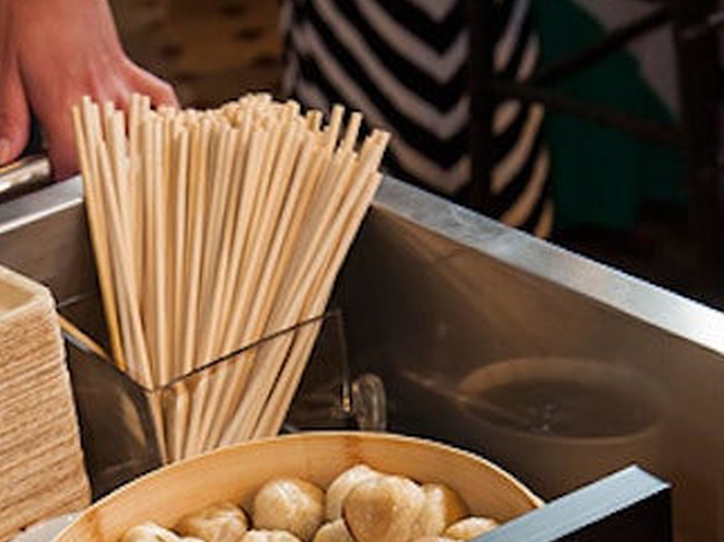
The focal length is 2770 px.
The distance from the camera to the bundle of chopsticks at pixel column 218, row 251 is 167 centimetres.
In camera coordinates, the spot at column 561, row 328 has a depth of 160 centimetres.
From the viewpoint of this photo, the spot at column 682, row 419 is 153 centimetres away.
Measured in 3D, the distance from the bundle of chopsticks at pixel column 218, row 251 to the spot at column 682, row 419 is 31 centimetres.
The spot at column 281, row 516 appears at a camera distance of 155 centimetres.
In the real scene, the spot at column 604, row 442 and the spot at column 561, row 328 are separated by 7 centimetres, point to point.
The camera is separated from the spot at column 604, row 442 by 159 centimetres.
